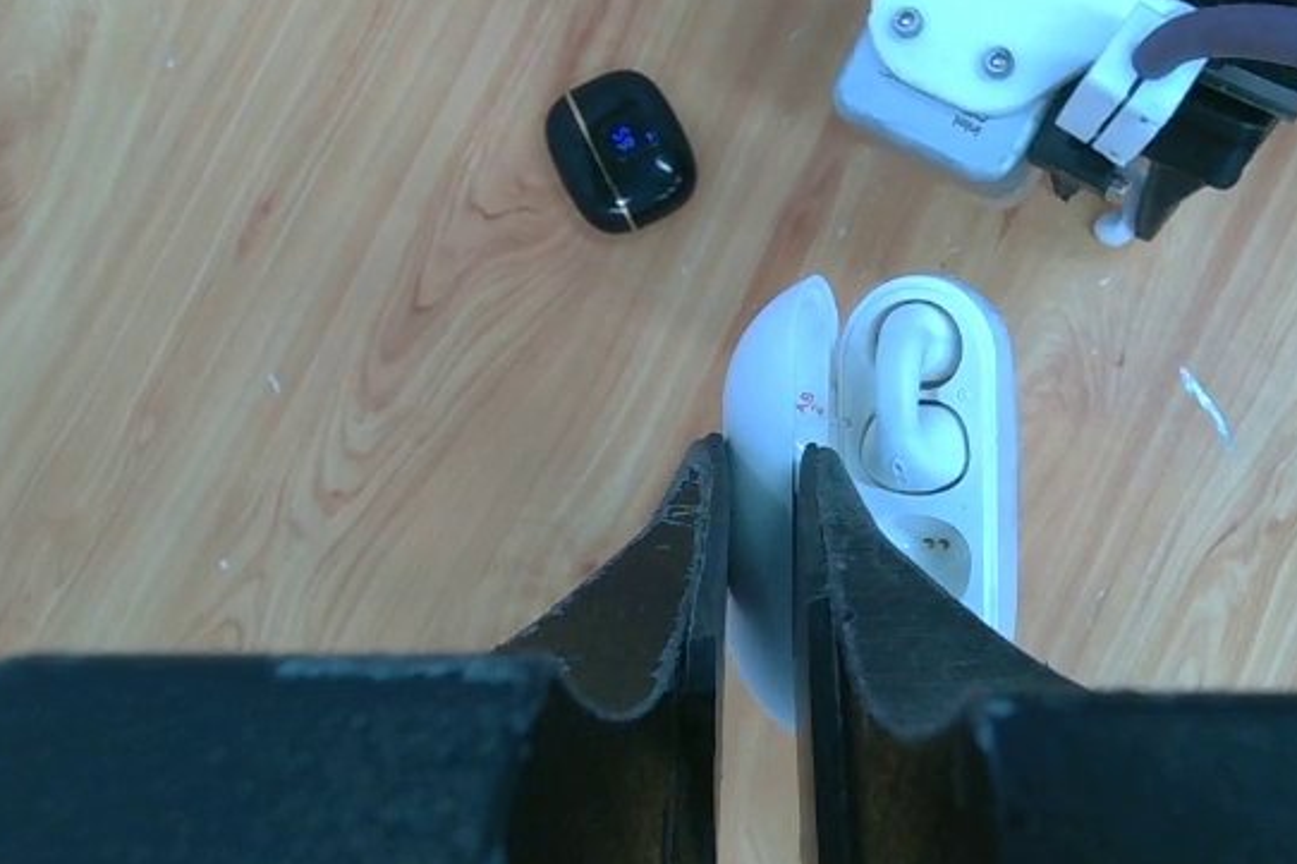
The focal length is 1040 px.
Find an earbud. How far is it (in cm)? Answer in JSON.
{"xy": [917, 443], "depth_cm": 14.5}
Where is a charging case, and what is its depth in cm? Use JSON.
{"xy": [798, 384], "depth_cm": 14.1}
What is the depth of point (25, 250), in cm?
37.1
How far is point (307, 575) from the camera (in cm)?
35.7
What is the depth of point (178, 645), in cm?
35.5
